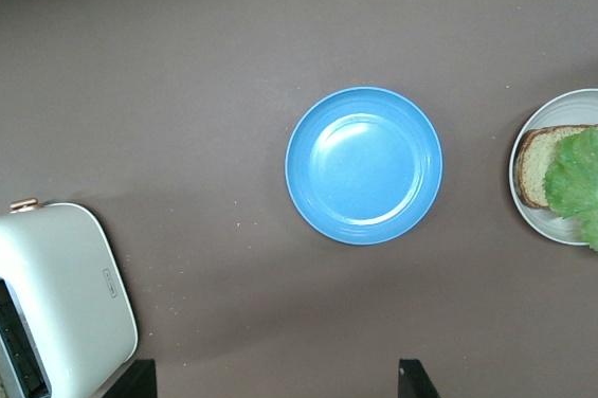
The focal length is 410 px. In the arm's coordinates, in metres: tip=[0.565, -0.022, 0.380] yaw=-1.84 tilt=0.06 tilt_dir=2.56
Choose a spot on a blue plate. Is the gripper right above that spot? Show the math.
Blue plate: pixel (363, 165)
Spot straight below the gripper: (302, 218)
Gap right in the picture ~ 0.079 m
Gap up in the picture ~ 0.066 m
Picture right, in the arm's axes = (cos(yaw), sin(yaw)) = (cos(-1.84), sin(-1.84)) = (-0.266, -0.964)
Picture up, in the arm's axes = (-sin(yaw), cos(yaw)) = (0.964, -0.266)
Move = gap right * picture right + gap up * picture up = 0.079 * (-0.266, -0.964) + 0.066 * (0.964, -0.266) = (0.043, -0.094) m
Goal = tip + move = (0.565, -0.022) + (0.043, -0.094) = (0.608, -0.116) m
Distance to move = sqrt(0.043**2 + (-0.094)**2) = 0.103 m
Lined up (within 0.02 m)? 0.103 >= 0.02, so no
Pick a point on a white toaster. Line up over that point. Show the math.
White toaster: pixel (58, 292)
Spot straight below the gripper: (302, 218)
Gap right in the picture ~ -0.248 m
Gap up in the picture ~ -0.053 m
Picture right, in the arm's axes = (cos(yaw), sin(yaw)) = (cos(-1.84), sin(-1.84)) = (-0.266, -0.964)
Picture up, in the arm's axes = (-sin(yaw), cos(yaw)) = (0.964, -0.266)
Move = gap right * picture right + gap up * picture up = -0.248 * (-0.266, -0.964) + (-0.053) * (0.964, -0.266) = (0.015, 0.253) m
Goal = tip + move = (0.565, -0.022) + (0.015, 0.253) = (0.580, 0.231) m
Distance to move = sqrt(0.015**2 + 0.253**2) = 0.253 m
Lined up before the move (within 0.02 m)? 0.253 >= 0.02, so no
